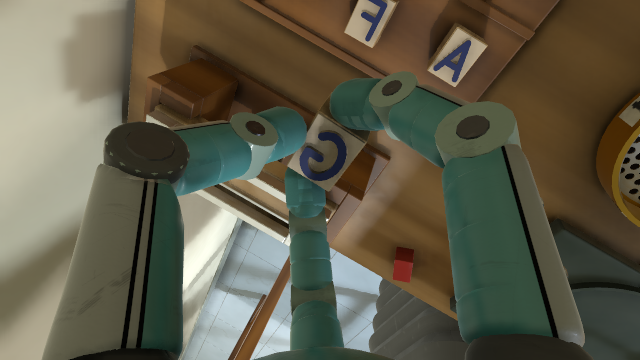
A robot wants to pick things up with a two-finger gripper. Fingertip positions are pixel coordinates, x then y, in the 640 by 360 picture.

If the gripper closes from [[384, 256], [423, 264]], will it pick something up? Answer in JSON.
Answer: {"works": true}

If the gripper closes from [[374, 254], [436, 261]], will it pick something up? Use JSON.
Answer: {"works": true}

